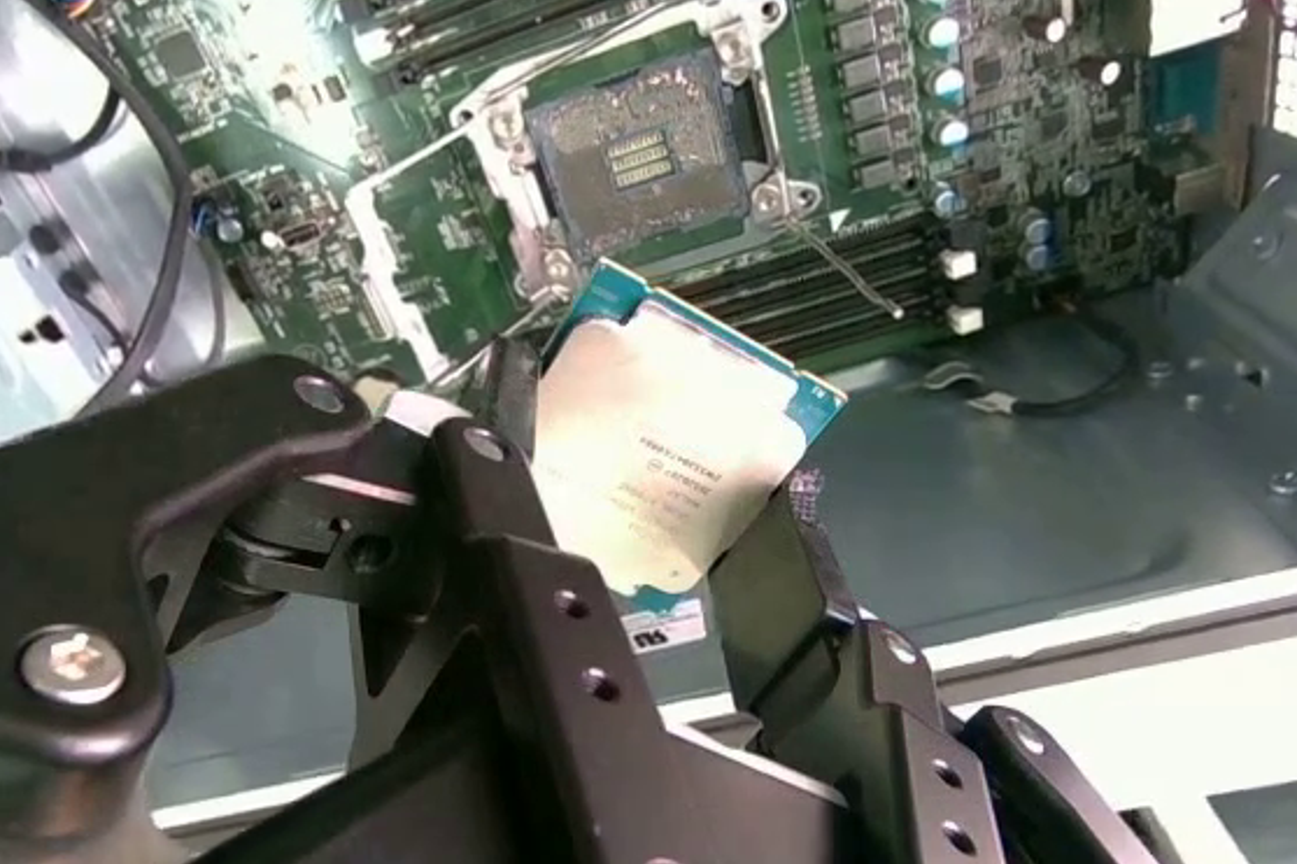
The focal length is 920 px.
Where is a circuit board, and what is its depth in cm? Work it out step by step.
Pixel: (424, 140)
Edge pixels: (194, 171), (1179, 171)
Apparent size = 1179 - 194 = 985 px
Actual size ~ 30.0 cm
Depth = focal length * actual size / apparent size = 920 * 30.0 / 985 = 28.0 cm
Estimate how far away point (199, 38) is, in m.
0.271
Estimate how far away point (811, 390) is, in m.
0.143
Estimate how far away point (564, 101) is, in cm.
27.5
